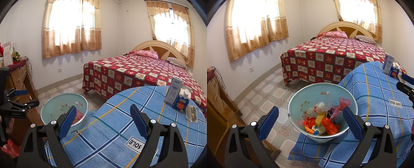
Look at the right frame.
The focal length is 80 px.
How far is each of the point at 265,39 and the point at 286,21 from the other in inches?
32.41

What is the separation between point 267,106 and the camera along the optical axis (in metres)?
0.973

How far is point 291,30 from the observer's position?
6.217 ft

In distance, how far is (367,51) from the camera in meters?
0.680

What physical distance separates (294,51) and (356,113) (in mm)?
868

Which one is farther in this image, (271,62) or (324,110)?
(271,62)

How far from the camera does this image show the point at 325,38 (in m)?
1.653

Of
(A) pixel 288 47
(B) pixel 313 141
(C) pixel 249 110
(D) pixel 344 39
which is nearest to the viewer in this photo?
(B) pixel 313 141

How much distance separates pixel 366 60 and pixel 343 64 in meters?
0.232

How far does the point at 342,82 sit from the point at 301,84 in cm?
89.9

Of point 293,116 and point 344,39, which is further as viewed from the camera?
point 344,39

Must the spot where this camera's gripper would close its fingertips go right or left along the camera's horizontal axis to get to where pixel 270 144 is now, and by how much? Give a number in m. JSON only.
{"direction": "left", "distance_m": 0.363}

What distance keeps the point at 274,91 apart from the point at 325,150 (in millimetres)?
1165

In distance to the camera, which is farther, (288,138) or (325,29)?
(325,29)

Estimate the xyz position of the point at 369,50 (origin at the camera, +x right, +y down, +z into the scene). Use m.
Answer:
(0.832, -0.491, 0.816)

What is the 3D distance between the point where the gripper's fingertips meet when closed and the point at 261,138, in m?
0.092

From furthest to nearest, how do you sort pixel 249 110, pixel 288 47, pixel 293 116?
pixel 288 47, pixel 249 110, pixel 293 116

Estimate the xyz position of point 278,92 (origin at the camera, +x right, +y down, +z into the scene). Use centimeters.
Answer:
(-51.4, 11.6, 120.0)

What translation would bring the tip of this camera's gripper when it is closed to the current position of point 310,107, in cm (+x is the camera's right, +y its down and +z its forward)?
(0.1, 7.5, 25.2)

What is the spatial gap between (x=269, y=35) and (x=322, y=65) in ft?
4.386

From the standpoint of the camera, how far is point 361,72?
34.0 centimetres

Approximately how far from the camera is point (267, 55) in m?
1.477

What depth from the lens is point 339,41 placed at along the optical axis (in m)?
1.336

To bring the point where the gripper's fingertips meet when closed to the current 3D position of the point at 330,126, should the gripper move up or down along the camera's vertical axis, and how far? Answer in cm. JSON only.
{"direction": "down", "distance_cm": 12.6}

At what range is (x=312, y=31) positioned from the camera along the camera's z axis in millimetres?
2341

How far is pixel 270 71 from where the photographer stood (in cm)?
167.4

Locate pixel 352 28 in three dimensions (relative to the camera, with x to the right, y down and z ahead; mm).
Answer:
(1289, -1723, 1725)
